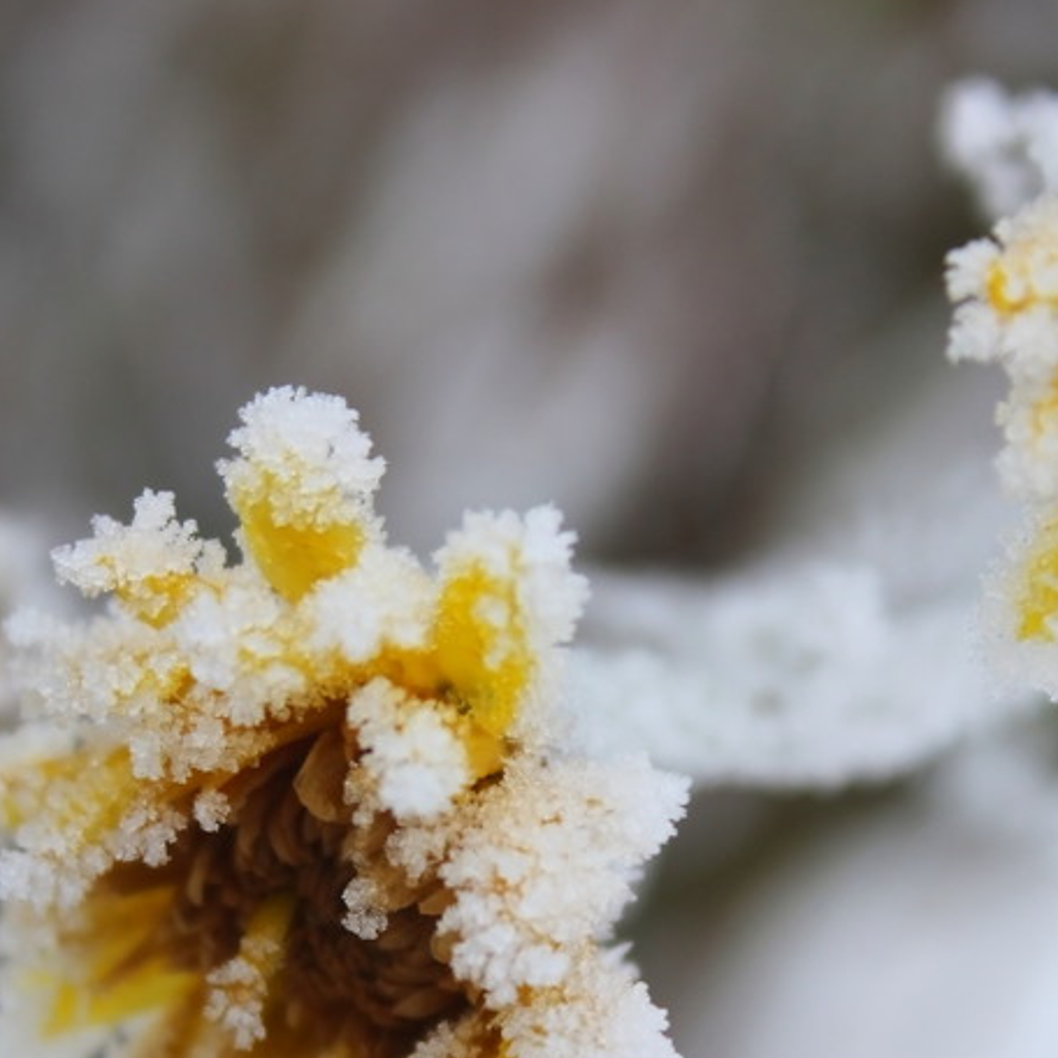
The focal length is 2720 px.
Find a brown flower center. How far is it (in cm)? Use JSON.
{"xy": [316, 878], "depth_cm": 10.8}
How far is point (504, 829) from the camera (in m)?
0.101
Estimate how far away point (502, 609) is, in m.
0.101
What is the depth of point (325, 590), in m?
0.102
